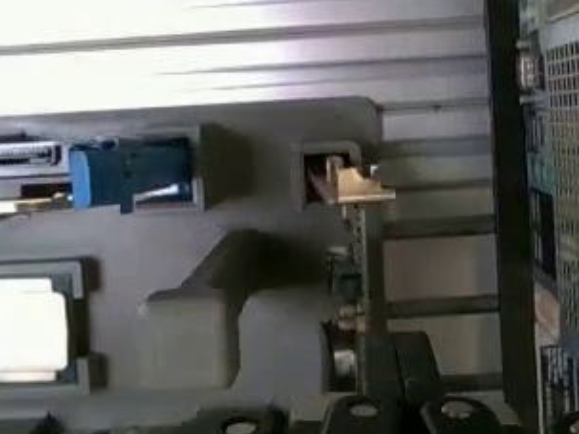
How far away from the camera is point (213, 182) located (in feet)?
1.14

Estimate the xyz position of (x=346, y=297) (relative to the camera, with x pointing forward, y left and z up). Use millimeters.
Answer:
(312, -24, -32)

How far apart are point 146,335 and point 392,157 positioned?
6.89 inches

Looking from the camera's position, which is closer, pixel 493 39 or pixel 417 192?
pixel 493 39

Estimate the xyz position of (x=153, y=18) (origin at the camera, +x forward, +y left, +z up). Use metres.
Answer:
(0.365, 0.066, 0.098)

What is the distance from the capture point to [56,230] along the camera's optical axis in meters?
0.37

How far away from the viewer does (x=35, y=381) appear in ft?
1.23

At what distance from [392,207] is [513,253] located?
6.1cm

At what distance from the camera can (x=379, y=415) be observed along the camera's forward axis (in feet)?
0.37

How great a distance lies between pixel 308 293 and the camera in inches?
14.49

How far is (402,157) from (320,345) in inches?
3.90

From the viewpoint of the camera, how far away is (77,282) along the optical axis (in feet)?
1.20

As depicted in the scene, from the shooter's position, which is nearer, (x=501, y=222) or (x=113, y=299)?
(x=501, y=222)

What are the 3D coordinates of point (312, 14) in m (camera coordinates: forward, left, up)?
(0.359, -0.011, 0.099)

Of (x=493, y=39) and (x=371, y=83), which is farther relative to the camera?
(x=371, y=83)

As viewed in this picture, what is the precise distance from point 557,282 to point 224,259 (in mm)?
138

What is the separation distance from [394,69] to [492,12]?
0.05 metres

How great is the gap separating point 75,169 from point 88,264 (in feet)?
0.58

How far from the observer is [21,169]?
0.22 meters

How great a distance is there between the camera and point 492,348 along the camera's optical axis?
0.38m

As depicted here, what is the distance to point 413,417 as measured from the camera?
11.8 centimetres
